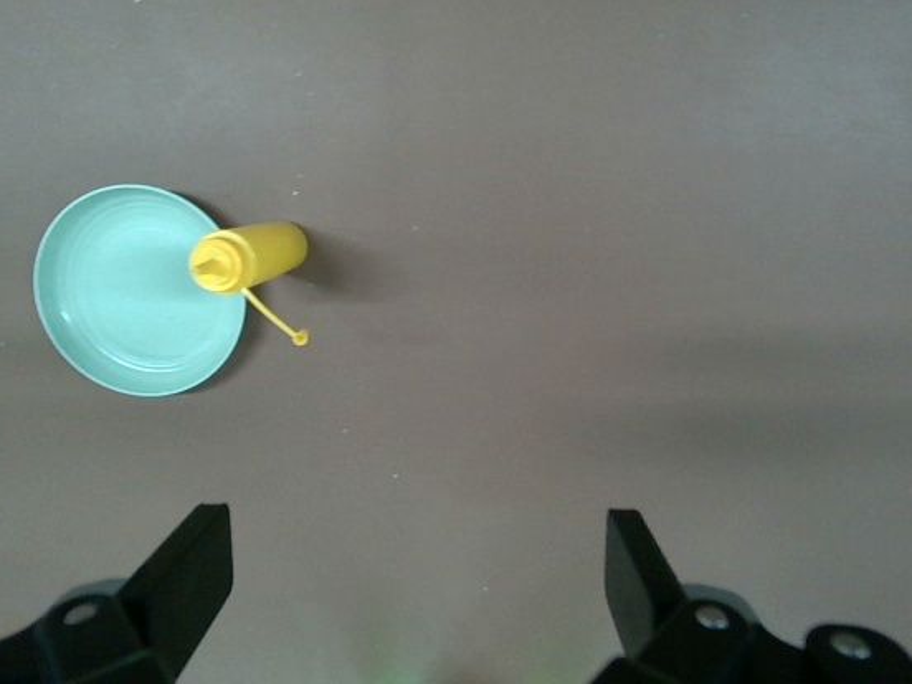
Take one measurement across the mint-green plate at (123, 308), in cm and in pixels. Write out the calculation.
Real span ≈ 19.7 cm
Opposite edges: (98, 191), (173, 392)
Span in pixels = sqrt((173 - 98)^2 + (392 - 191)^2) = 215 px
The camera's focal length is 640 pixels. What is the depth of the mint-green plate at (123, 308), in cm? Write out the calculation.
Distance from the camera = focal length * real span / span in pixels = 640 * 19.7 / 215 = 58.6 cm
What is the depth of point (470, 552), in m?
0.65
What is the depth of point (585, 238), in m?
0.59
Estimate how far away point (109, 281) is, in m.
0.60
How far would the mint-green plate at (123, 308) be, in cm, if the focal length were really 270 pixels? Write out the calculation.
Distance from the camera = focal length * real span / span in pixels = 270 * 19.7 / 215 = 24.7 cm
